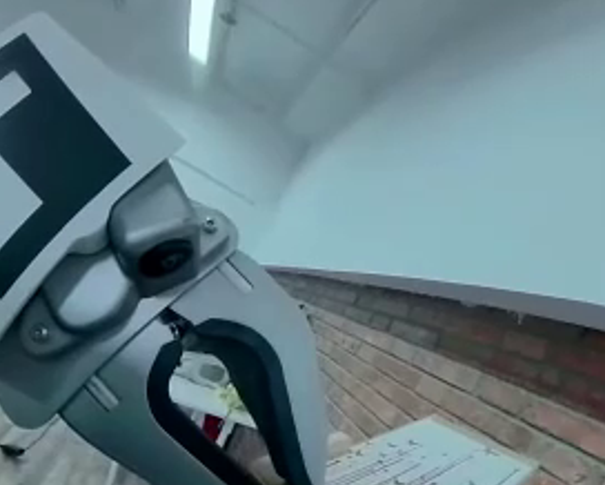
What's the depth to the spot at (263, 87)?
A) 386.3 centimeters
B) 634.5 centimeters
A
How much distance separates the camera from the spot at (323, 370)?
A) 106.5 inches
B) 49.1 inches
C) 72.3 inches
B
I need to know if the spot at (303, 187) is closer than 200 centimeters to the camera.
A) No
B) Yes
A
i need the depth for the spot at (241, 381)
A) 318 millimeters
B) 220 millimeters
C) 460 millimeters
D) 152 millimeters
D
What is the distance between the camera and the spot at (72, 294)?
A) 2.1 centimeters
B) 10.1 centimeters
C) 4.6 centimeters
B
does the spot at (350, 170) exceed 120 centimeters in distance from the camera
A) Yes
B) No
A
